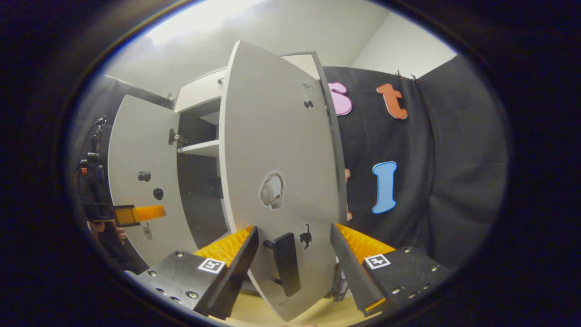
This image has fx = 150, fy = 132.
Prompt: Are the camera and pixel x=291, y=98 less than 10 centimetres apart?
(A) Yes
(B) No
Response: B

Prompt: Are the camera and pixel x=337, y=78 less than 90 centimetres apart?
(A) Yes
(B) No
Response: A

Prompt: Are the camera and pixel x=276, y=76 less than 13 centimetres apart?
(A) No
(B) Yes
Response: A

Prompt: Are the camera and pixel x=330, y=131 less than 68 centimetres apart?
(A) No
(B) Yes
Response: B

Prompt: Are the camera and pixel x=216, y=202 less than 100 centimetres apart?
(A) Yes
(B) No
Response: A

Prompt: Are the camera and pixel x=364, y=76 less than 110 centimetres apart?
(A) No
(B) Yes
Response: B

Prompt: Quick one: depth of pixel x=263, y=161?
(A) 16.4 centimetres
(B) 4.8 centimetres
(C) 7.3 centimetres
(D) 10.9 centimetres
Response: A

